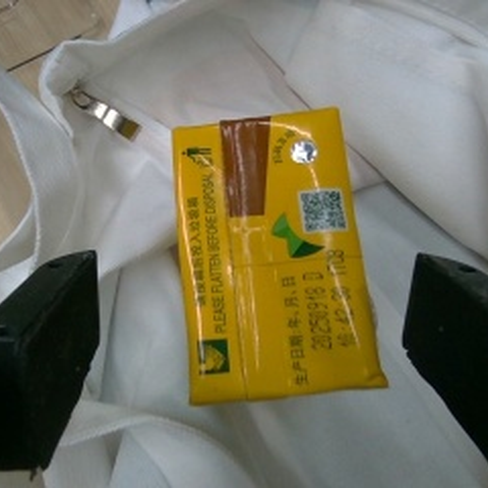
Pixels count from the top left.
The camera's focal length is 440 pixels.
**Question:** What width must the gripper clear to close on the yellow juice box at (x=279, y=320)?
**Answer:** 3.8 cm

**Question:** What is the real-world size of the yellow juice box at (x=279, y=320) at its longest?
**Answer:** 6.1 cm

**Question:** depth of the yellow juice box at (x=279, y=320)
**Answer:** 9.1 cm

